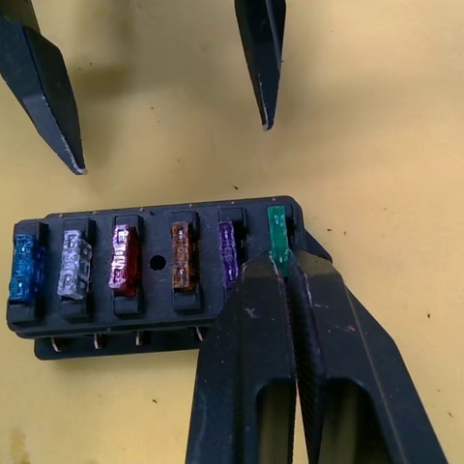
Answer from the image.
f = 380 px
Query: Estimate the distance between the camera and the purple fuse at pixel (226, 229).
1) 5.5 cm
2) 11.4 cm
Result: 2) 11.4 cm
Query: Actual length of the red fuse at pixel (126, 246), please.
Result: 2.0 cm.
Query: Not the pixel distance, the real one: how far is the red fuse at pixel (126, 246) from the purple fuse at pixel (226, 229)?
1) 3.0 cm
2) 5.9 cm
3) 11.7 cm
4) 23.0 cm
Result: 1) 3.0 cm
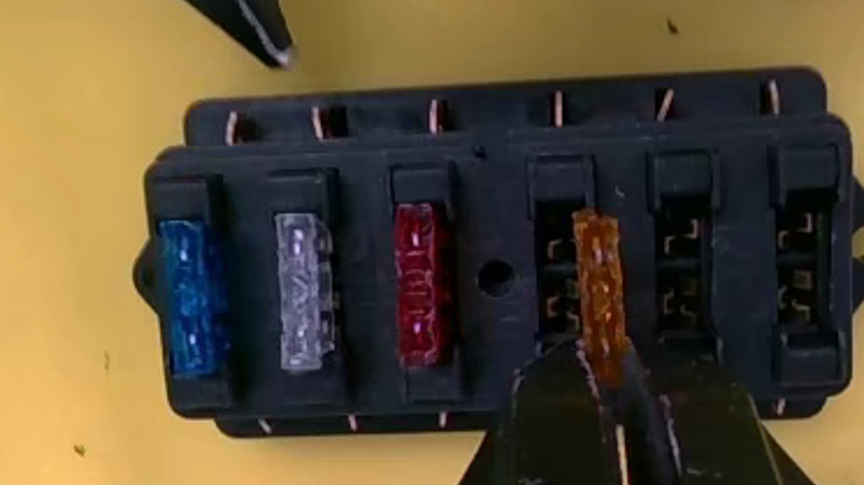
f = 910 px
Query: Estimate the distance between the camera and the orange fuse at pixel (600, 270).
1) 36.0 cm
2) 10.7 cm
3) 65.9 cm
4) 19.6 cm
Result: 2) 10.7 cm
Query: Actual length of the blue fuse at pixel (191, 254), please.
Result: 2.0 cm.
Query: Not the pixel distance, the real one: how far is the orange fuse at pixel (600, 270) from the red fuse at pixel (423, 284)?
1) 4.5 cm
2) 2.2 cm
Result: 2) 2.2 cm
